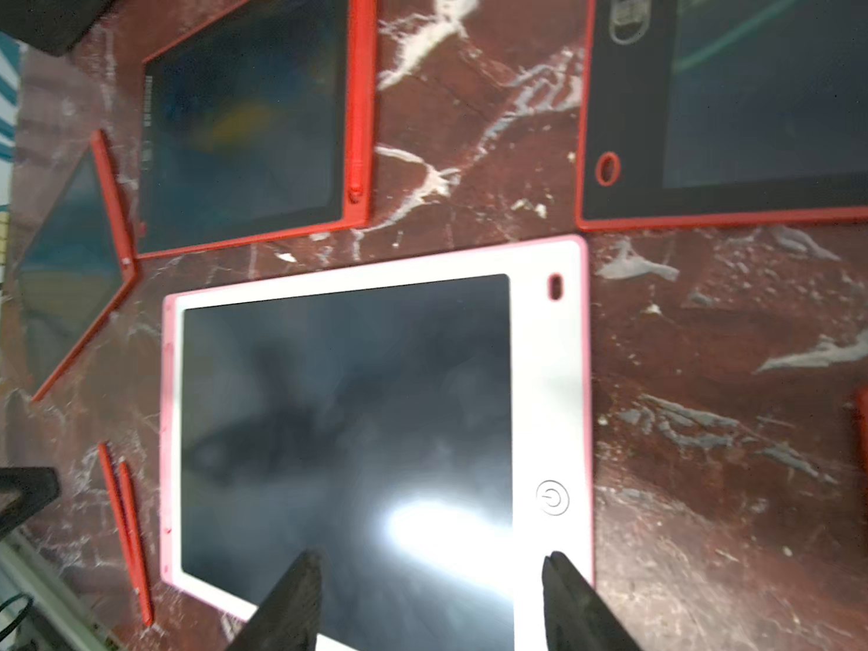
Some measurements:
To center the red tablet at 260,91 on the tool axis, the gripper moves 10.5 cm to the left and 10.9 cm up.
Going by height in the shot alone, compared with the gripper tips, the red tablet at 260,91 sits higher.
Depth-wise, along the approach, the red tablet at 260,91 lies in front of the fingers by 21.6 cm.
